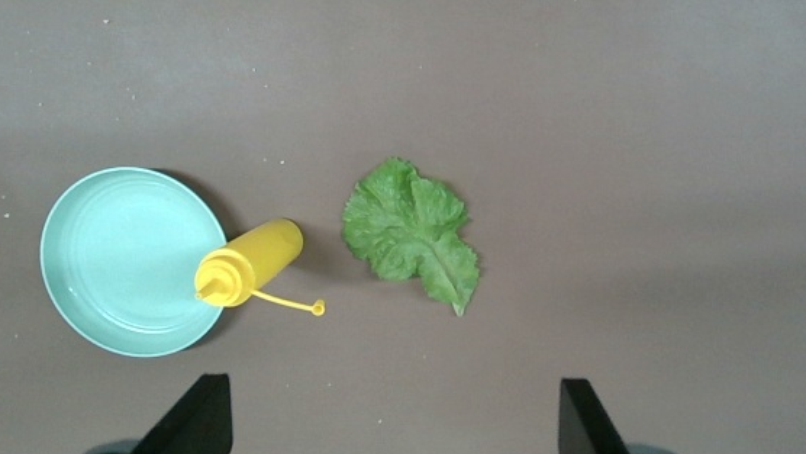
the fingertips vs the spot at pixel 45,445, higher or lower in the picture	higher
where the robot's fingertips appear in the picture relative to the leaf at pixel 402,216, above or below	below
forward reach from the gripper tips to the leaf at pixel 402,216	39 centimetres
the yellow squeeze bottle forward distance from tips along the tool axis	26 centimetres
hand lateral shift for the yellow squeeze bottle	14 centimetres to the left
